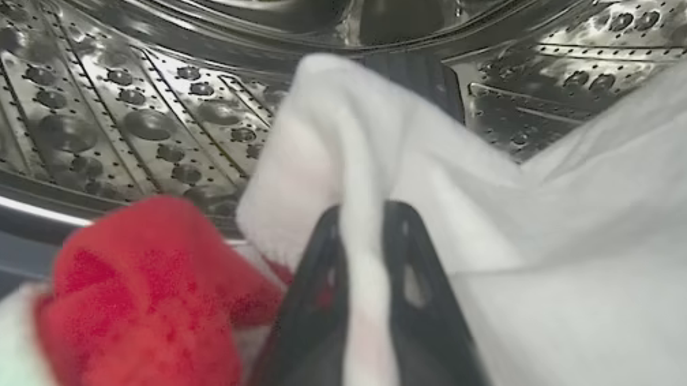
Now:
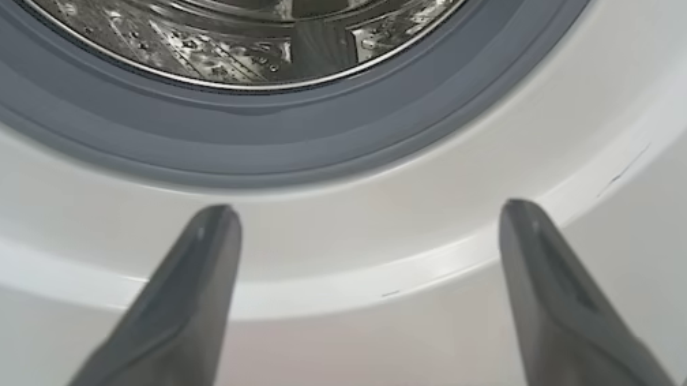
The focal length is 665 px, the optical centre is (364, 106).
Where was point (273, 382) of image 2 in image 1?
out of view
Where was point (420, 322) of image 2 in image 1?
out of view
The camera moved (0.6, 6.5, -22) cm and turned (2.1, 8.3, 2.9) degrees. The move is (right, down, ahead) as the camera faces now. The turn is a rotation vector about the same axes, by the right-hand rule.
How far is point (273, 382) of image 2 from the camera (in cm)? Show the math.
Same point in image 1: out of view, so can't triangulate
Estimated depth ≈ 40.2 cm
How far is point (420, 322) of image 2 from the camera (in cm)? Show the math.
Same point in image 1: out of view, so can't triangulate
Estimated depth ≈ 38.1 cm
